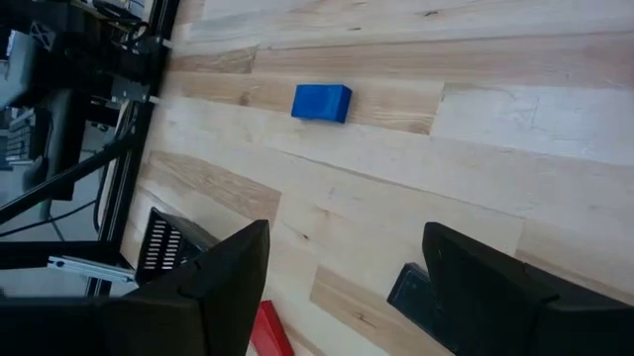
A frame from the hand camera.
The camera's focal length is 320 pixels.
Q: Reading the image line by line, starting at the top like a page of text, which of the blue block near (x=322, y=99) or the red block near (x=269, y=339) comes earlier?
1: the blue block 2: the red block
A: 1
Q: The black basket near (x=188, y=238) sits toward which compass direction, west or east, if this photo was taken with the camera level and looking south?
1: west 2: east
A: 2
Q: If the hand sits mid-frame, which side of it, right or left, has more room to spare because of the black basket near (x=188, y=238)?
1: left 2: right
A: 2
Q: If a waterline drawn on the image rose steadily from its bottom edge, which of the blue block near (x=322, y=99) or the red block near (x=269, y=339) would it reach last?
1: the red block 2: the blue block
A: 2
